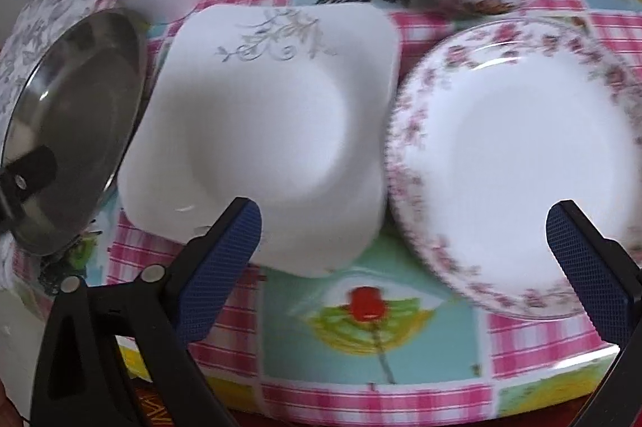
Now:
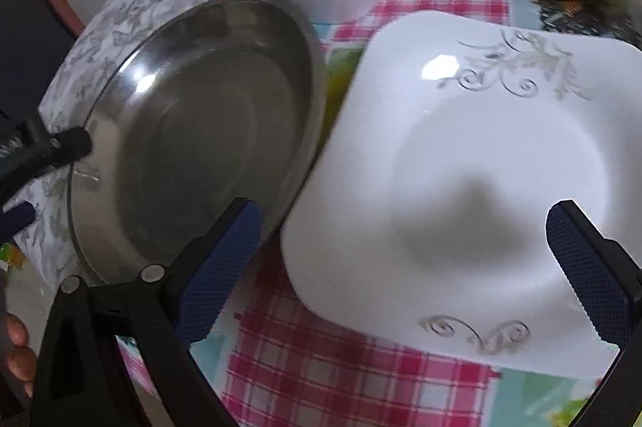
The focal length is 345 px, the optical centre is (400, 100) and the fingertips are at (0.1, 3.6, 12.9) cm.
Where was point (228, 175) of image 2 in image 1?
[101, 152]
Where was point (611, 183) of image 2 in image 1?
[347, 119]
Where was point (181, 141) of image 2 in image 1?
[72, 131]
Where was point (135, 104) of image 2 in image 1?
[41, 109]
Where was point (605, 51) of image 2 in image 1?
[347, 14]
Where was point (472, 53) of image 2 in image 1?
[246, 32]
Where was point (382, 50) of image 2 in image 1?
[182, 42]
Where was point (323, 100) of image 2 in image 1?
[144, 87]
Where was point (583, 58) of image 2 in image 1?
[329, 23]
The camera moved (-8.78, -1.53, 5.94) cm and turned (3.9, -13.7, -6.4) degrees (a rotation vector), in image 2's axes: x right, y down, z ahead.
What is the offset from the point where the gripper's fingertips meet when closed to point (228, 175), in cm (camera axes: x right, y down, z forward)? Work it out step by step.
In image 1: (101, 152)
Lens distortion: too large to triangulate
Estimated depth ≈ 18.8 cm
Right of the camera ≈ -10.5 cm
Down from the camera ≈ 4.6 cm
Offset = (right, down, depth) - fingertips = (-10.5, 4.6, 18.8) - (0.1, 3.6, 12.9) = (-10.6, 1.0, 5.9) cm
Would closing now pinch that exact spot? no
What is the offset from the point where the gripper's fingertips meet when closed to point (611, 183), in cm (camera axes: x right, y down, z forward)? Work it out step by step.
In image 1: (347, 119)
Lens distortion: too large to triangulate
Estimated depth ≈ 14.2 cm
Right of the camera ≈ 10.3 cm
Down from the camera ≈ 4.1 cm
Offset = (right, down, depth) - fingertips = (10.3, 4.1, 14.2) - (0.1, 3.6, 12.9) = (10.2, 0.5, 1.3) cm
Would closing now pinch that exact spot? no
